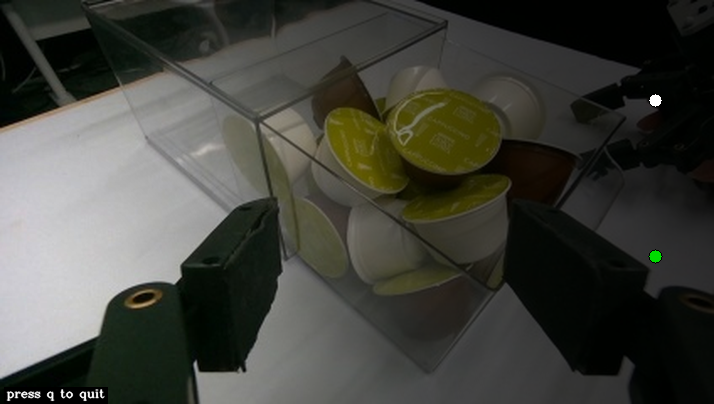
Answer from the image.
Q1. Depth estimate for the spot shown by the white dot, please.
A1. 327 millimetres

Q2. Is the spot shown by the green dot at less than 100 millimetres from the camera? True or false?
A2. false

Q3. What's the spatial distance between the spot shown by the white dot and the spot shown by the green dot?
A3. 144 millimetres

